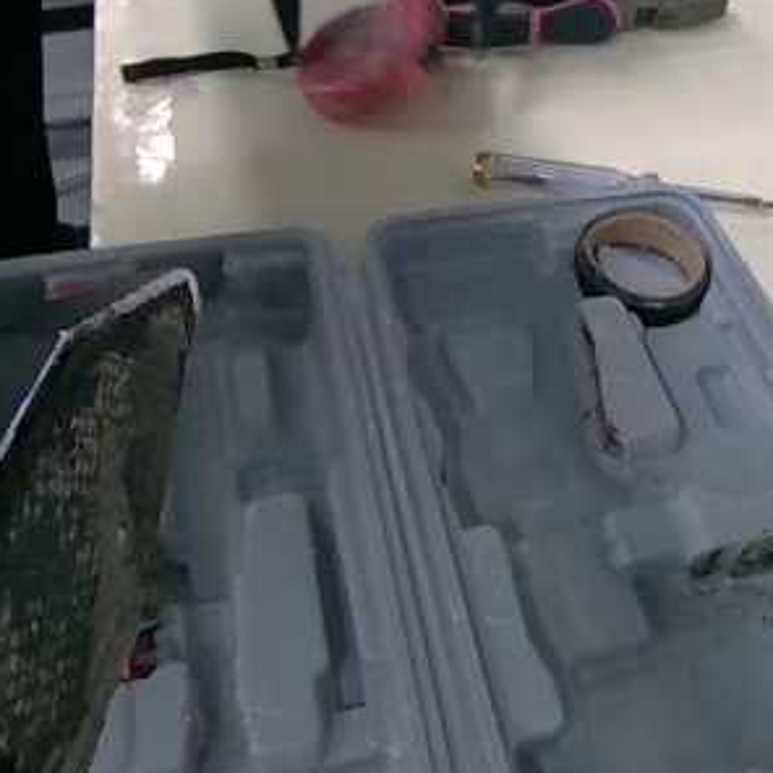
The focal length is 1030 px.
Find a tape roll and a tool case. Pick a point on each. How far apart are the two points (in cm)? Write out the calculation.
Tape roll: pixel (625, 228), depth ≈ 34.1 cm
Tool case: pixel (549, 565), depth ≈ 25.4 cm
Difference in the image plane ≈ 9.1 cm
Depth difference = 34.1 - 25.4 = 8.7 cm
Distance = √(difference in the image plane² + depth difference²) = √(9.1² + 8.7²) = 12.6 cm
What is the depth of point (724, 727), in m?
0.23
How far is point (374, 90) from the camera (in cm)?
39.6
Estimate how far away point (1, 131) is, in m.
0.88
